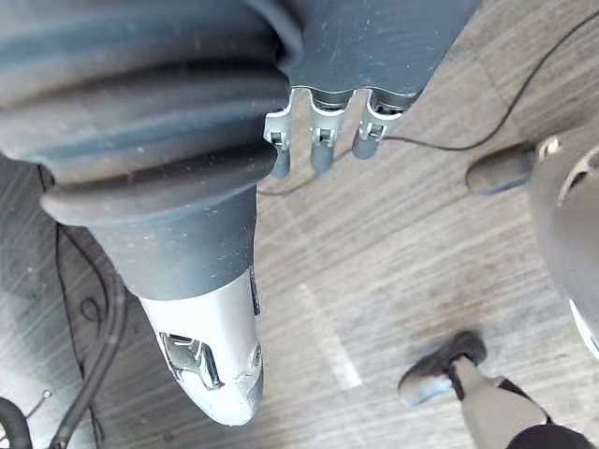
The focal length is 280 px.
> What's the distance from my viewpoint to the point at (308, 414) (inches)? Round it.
30 in
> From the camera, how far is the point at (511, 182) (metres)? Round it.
0.47 m
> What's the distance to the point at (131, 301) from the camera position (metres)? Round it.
0.93 m
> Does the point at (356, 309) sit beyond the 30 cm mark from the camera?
yes
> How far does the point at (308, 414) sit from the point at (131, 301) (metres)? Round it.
0.66 m
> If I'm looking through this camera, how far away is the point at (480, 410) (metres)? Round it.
0.38 m
